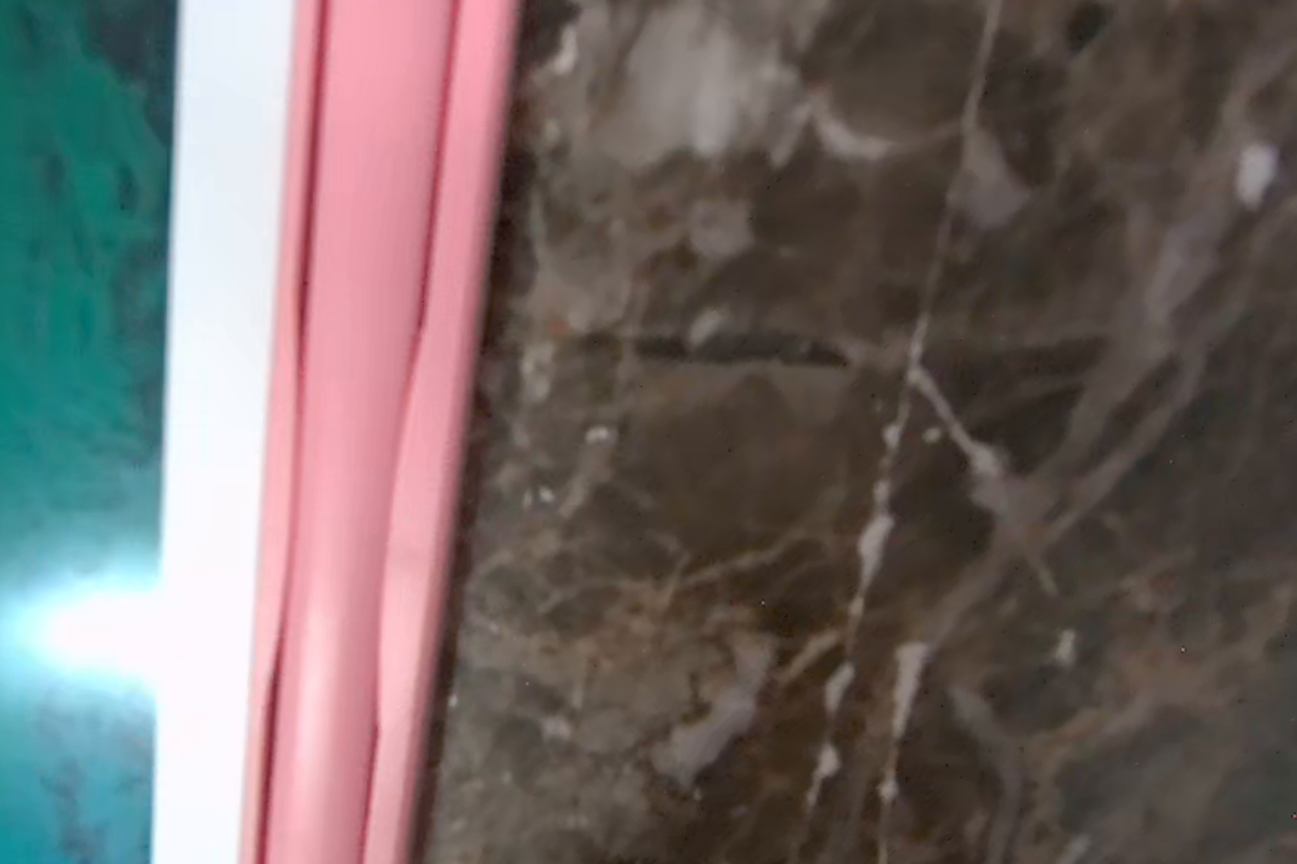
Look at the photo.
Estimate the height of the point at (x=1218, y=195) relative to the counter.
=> 0.0 centimeters.
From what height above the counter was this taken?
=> 8.2 centimeters.
